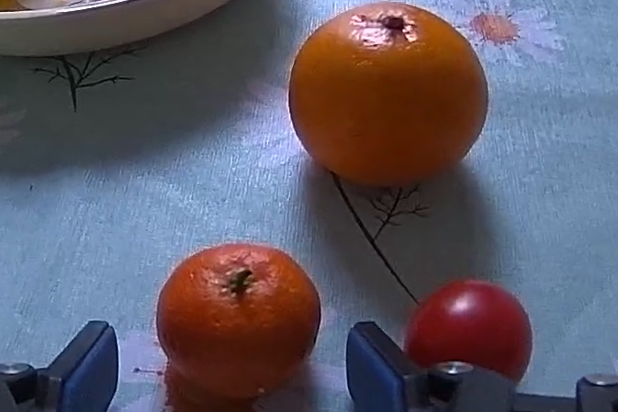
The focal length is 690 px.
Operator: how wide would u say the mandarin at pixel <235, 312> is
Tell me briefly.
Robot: Something like 4 cm.
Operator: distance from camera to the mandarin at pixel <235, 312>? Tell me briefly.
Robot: 15 cm.
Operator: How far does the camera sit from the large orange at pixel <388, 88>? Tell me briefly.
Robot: 19 cm.
